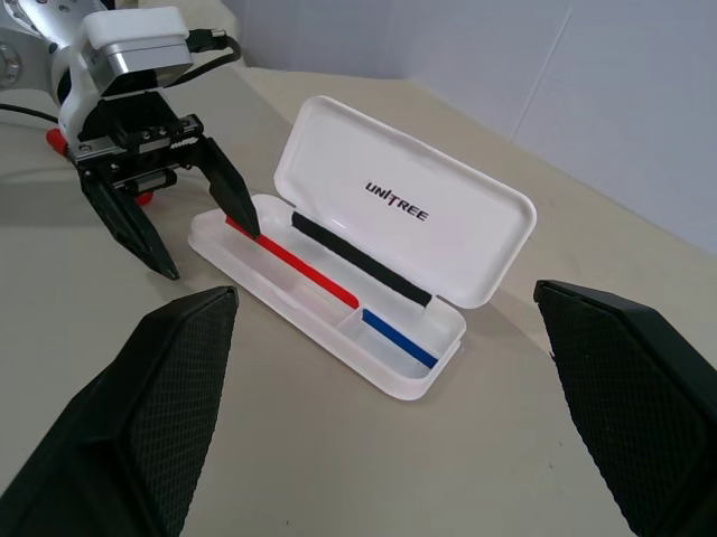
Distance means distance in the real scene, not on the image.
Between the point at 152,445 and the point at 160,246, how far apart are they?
0.233 meters

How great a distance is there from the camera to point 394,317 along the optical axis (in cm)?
32.2

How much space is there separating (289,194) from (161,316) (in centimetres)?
27.9

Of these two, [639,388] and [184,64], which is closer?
[639,388]

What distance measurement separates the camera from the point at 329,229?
345 mm

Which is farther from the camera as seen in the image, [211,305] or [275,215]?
[275,215]

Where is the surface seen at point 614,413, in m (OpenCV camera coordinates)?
(0.044, 0.024, 0.073)

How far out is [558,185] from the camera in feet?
2.272

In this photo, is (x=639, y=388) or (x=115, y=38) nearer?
(x=639, y=388)

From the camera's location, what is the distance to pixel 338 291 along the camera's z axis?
0.317 metres

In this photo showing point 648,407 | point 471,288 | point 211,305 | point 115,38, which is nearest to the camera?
point 648,407

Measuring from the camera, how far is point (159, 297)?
0.917 ft

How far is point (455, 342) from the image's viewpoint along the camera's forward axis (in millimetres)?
310

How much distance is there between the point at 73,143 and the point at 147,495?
260 millimetres

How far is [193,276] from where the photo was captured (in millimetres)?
305

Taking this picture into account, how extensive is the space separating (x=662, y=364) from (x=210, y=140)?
0.304 m

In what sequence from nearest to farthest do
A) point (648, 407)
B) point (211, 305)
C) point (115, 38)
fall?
point (648, 407)
point (211, 305)
point (115, 38)

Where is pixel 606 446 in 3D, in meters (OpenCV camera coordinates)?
(0.043, 0.030, 0.075)

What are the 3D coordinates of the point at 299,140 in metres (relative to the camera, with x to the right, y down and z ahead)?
(-0.040, -0.098, 0.337)

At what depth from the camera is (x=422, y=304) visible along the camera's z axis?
324 mm

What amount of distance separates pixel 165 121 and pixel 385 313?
192 mm

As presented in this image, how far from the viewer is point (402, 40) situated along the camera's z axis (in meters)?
0.873

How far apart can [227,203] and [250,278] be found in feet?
0.200
